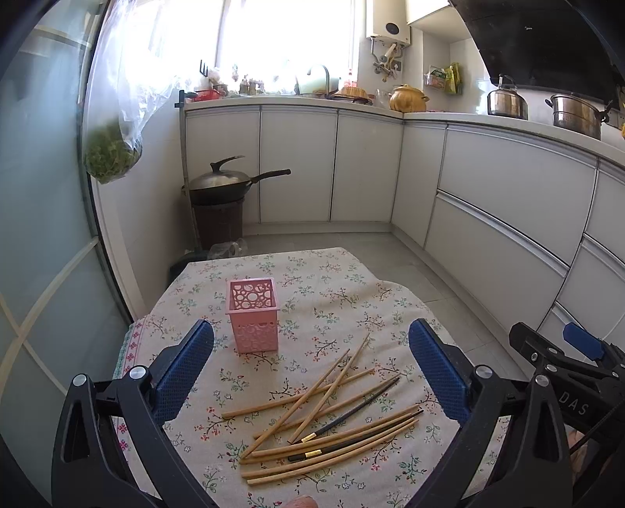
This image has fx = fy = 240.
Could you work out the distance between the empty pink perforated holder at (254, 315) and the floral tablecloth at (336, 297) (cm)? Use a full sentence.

A straight line from the empty pink perforated holder at (254, 315) to the floral tablecloth at (336, 297) would be 22.1 centimeters long.

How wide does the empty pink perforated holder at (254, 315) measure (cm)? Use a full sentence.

Measured across, the empty pink perforated holder at (254, 315) comes to 6.9 centimeters.

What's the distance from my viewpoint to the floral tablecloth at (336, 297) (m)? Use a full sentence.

The floral tablecloth at (336, 297) lies at roughly 0.503 meters from the camera.

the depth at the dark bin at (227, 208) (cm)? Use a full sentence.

In this image, the depth of the dark bin at (227, 208) is roughly 99.5 centimeters.

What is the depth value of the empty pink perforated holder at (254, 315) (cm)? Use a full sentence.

The empty pink perforated holder at (254, 315) has a depth from the camera of 32.6 centimeters.

